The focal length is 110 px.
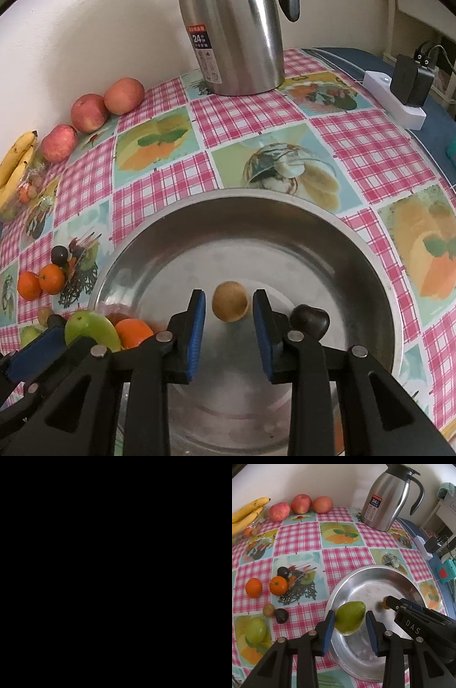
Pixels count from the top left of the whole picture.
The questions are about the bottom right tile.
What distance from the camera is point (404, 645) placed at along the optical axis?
0.058 m

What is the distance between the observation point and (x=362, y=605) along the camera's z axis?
4.78 inches

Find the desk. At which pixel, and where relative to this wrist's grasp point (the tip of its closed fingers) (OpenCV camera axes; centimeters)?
[296,541], offset (-13.0, -13.6, 11.8)

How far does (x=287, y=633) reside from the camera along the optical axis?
148mm

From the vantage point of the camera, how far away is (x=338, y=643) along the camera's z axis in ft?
0.477

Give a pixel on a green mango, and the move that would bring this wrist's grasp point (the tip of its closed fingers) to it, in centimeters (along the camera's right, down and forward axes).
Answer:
[349,618], offset (0.0, 0.1, -1.5)

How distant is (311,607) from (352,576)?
94 mm

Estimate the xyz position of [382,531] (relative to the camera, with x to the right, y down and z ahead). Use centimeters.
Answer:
(13.8, -16.7, 34.9)

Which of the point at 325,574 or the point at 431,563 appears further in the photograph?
the point at 431,563

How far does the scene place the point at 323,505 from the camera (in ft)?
0.984

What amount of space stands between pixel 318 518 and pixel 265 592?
0.886 ft

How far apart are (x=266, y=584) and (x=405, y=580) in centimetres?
31.2

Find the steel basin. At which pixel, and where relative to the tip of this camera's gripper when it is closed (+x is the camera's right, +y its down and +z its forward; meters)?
[399, 574], offset (0.121, -0.051, 0.093)

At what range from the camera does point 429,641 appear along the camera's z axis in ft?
0.172

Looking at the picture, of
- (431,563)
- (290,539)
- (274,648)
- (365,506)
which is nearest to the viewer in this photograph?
(274,648)

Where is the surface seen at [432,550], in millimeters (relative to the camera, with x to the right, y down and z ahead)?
(349, -110, 303)

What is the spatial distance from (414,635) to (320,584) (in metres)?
0.180

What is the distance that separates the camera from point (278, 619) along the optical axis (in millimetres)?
141

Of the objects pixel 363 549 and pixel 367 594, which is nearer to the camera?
pixel 367 594

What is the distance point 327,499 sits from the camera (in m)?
0.295
